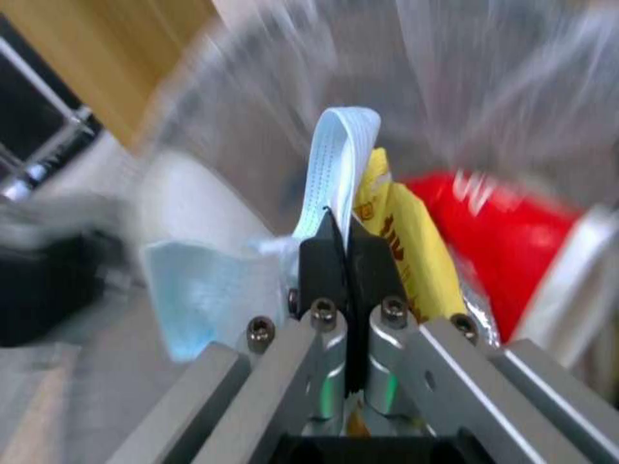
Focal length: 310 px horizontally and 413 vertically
Give me the range from the camera to point (115, 109). Reply in plain English.
Answer:
Approximately 463 mm.
Point (97, 40) is less than 710 mm from camera, true?
Answer:
yes
Estimate the real-world distance between point (115, 109) and point (138, 40). Reply in plain English.
Answer:
Close to 111 mm.
depth of point (117, 85)
Reply in plain English.
Answer:
About 467 mm from the camera.
Give me the depth of point (132, 98). Reply in plain English.
Answer:
Point (132, 98) sits about 484 mm away.
